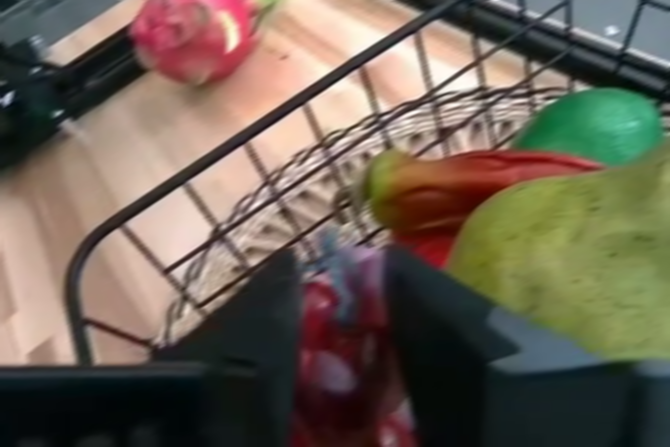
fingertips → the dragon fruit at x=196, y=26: 312 millimeters
